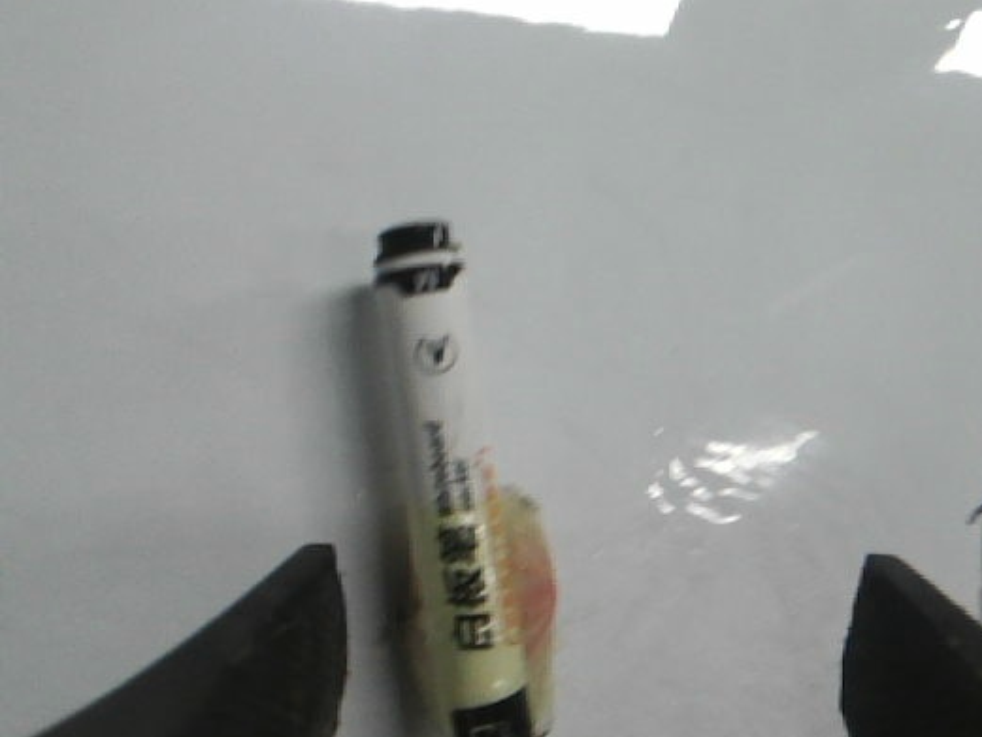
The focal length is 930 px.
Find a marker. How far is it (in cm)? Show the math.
Position in the image: (472, 613)
Endpoints: (409, 542), (500, 527)
Size in the image = √((500 − 409)² + (542 − 527)²) = 92 px
Real size ≈ 1.6 cm
Depth = focal length × real size / size in the image = 930 × 1.6 / 92 = 16.2 cm
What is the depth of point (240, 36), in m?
0.166
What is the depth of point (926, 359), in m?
0.233
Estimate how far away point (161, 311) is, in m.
0.159
